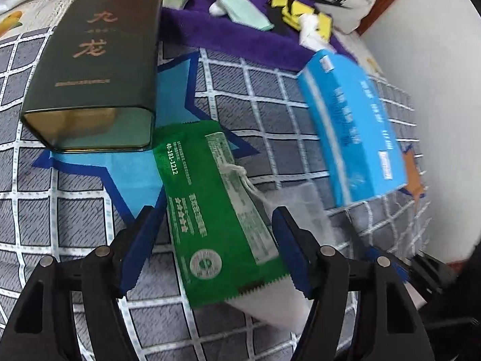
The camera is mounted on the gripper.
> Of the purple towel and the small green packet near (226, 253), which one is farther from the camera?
the purple towel
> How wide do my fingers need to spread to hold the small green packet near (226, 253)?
roughly 0.049 metres
